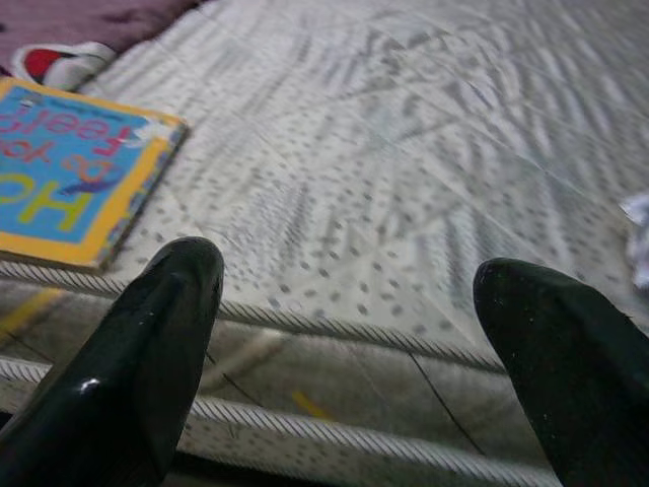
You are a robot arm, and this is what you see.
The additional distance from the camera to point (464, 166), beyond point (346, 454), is 9.2cm.
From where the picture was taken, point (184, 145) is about 37.0cm away.
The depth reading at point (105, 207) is 29.5cm.
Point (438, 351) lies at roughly 24.2cm from the camera.
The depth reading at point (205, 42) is 52.6cm.
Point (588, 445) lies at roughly 6.4cm from the camera.
